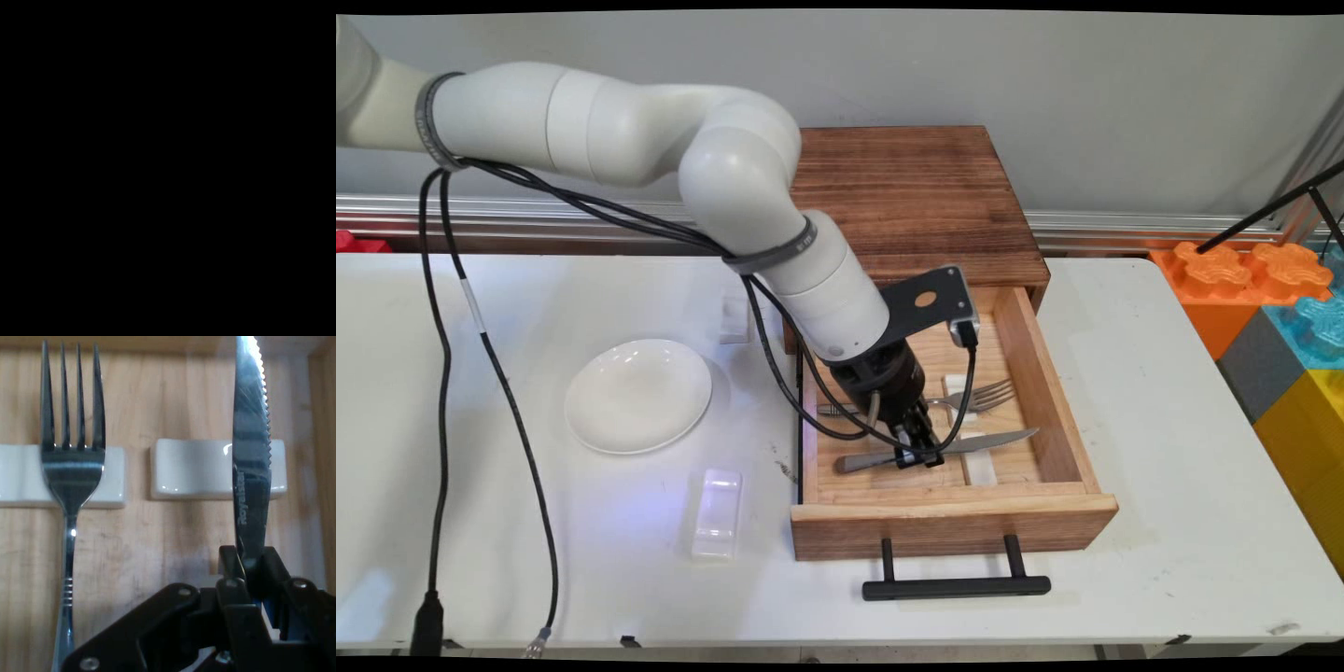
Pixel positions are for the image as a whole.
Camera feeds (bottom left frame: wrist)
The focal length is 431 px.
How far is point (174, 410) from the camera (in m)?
0.254
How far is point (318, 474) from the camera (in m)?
0.255
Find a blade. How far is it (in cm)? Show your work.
Location: (252, 465)
Edge pixels: (232, 454), (271, 454)
Apparent span = 271 - 232 = 39 px
Actual span ≈ 1.5 cm
Depth = focal length · actual span / apparent span = 431 · 1.5 / 39 = 16.6 cm
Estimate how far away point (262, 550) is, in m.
0.171
